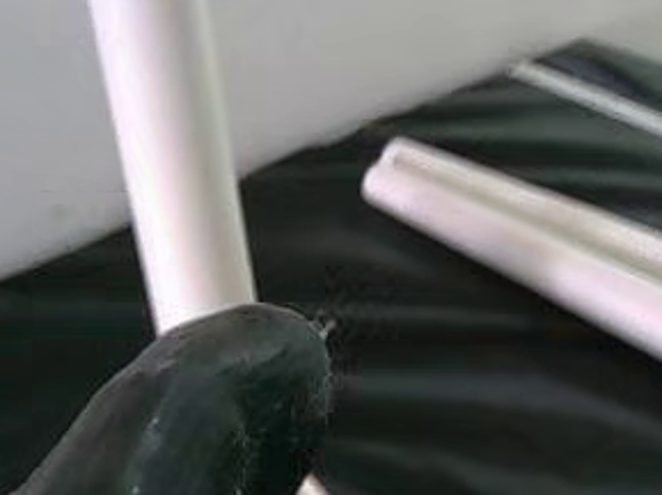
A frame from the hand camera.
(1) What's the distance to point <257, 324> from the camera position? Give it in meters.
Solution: I'd say 0.090 meters.
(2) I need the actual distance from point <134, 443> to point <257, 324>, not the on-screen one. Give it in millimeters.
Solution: Straight line: 23 millimeters.
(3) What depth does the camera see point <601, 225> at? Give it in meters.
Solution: Its depth is about 0.507 meters.
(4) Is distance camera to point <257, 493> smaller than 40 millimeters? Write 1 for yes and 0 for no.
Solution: 0
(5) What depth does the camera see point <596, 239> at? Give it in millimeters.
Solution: That's 495 millimeters.
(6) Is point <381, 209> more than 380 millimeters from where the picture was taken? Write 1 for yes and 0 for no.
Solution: 1
